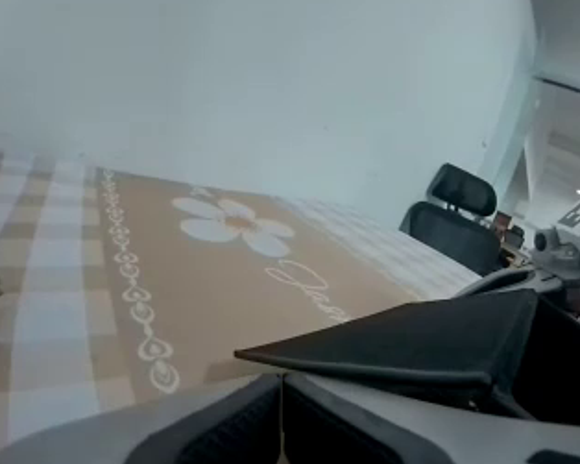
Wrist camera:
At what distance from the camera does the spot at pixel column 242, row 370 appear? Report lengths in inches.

6.0 in

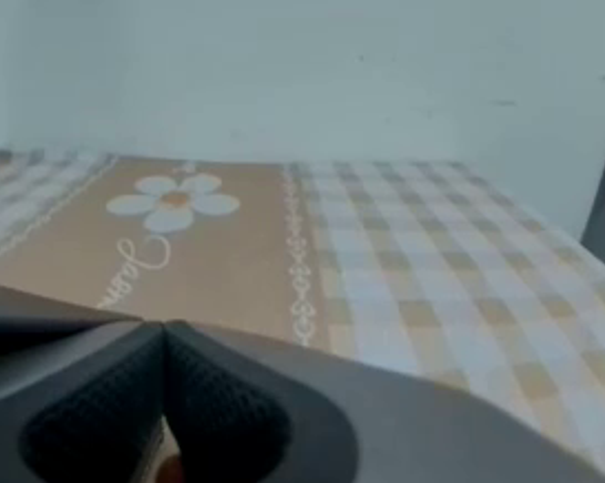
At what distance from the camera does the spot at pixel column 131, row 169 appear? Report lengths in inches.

19.8 in

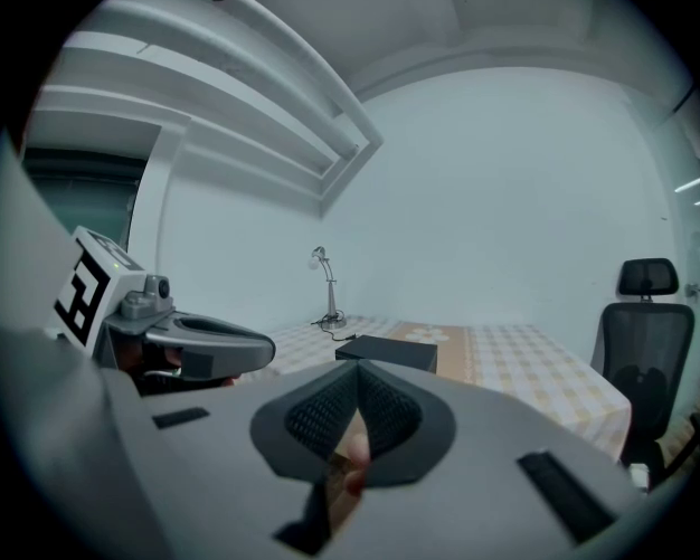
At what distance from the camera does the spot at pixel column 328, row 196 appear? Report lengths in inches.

45.1 in

